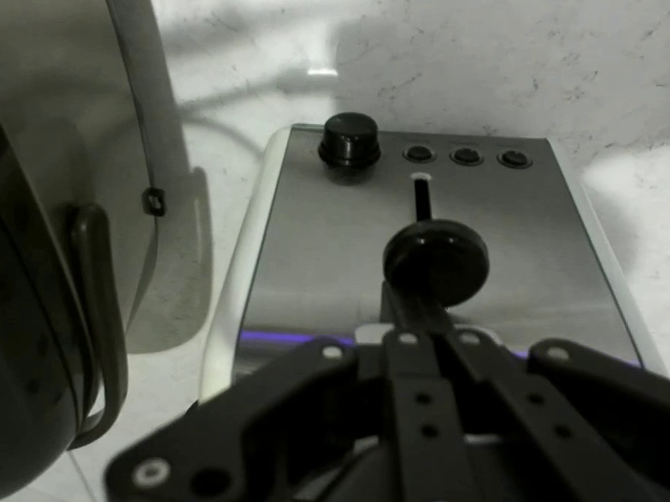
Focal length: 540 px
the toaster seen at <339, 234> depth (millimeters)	218
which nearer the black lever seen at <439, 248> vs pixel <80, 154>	black lever seen at <439, 248>
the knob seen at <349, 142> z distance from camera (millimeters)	246
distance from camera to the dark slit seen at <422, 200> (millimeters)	236
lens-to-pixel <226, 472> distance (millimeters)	86
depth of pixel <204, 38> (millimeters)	278
